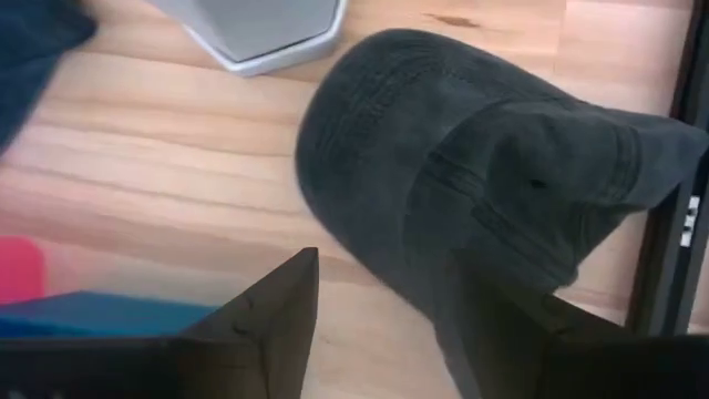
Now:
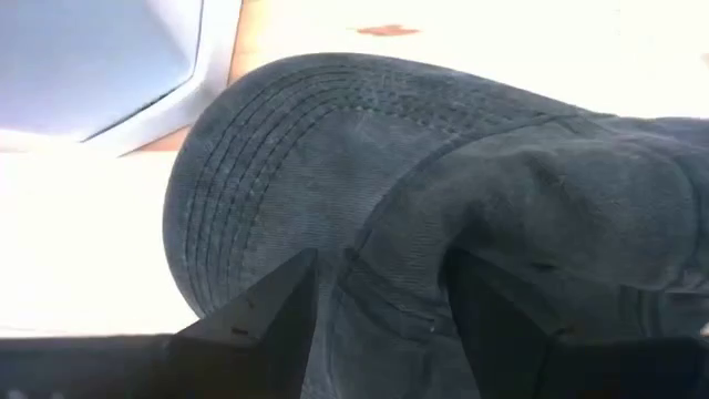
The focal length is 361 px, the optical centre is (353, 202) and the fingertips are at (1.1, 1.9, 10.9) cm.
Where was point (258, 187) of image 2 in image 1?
[378, 110]
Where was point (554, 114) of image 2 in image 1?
[555, 96]
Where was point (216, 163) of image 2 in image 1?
[351, 91]
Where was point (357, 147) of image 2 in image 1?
[441, 95]
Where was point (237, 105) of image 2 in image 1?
[365, 57]
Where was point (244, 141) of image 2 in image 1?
[370, 80]
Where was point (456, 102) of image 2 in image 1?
[501, 79]
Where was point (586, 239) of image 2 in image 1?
[568, 162]
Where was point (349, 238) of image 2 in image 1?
[433, 150]
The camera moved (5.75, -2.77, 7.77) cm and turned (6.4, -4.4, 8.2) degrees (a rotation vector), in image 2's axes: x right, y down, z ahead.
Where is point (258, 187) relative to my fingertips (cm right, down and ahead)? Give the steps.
Match in image 1: (378, 110)
Lens distortion: small
Corrected for the turn = (378, 110) rotated by (-6.4, 4.4, -8.2) degrees = (395, 147)
Disparity in x = 395 - 258 = 137 px
Pixels from centre = 395 - 353 = 42 px
Depth = (focal length × move right - pixels from centre × move ahead) / disparity = (361 × 5.75 - 42 × 7.77) / 137 = (2075.75 - 326.34) / 137 = 1749.41 / 137 = 12.8 cm
Right of the camera = (x - centre x) × depth / focal length = (258 - 353) × 12.8 / 361 = -3.4 cm
Down from the camera = (y - centre y) × depth / focal length = (187 - 202) × 12.8 / 361 = -0.5 cm
From the fingertips = (right, down, depth) - fingertips = (-3.4, -0.5, 12.8) - (1.1, 1.9, 10.9) = (-4.5, -2.4, 1.9) cm
Between the fingers? no
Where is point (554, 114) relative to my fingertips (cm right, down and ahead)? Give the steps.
Match in image 1: (555, 96)
Lens distortion: small, but the shift is too small to rely on once the turn is undone
Depth by eye ≈ 11.6 cm
Right of the camera = (x - centre x) × depth / focal length = (554 - 353) × 11.6 / 361 = 6.5 cm
Down from the camera = (y - centre y) × depth / focal length = (114 - 202) × 11.6 / 361 = -2.8 cm
From the fingertips = (right, down, depth) - fingertips = (6.5, -2.8, 11.6) - (1.1, 1.9, 10.9) = (5.4, -4.7, 0.7) cm
Between the fingers? no
